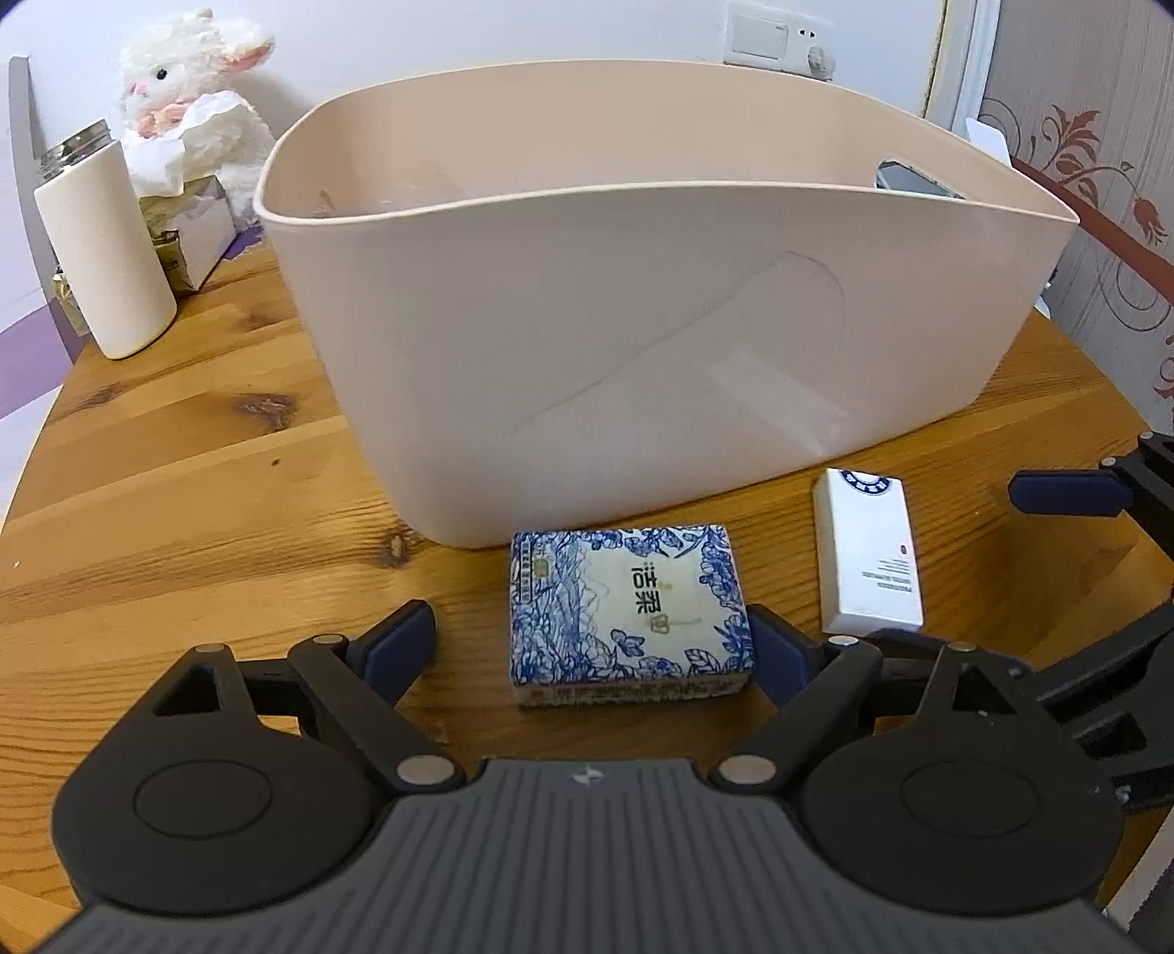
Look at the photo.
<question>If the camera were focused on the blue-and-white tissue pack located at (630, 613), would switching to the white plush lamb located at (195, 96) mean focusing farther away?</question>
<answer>Yes.</answer>
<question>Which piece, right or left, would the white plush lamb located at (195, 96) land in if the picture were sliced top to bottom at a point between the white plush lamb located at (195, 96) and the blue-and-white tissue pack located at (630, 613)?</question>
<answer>Left.</answer>
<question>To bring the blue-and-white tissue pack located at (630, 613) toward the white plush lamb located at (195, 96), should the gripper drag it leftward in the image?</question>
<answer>Yes.</answer>
